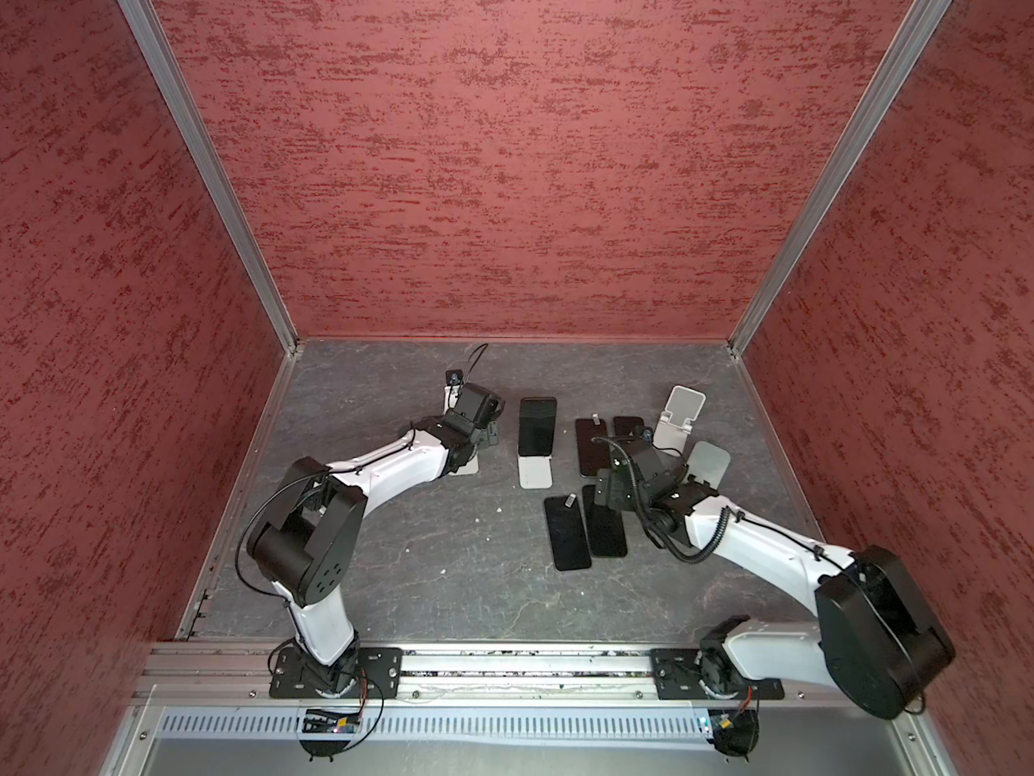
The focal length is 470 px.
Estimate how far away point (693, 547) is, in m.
0.613
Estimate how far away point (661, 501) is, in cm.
65.3
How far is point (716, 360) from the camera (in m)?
1.208
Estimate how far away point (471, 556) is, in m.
0.880
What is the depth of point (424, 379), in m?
1.151
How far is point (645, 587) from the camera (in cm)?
85.0
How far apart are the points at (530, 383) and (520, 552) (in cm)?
41.6
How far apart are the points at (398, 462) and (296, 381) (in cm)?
68.6
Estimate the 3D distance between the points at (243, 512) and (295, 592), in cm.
56.3
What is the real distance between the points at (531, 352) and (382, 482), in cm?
73.2
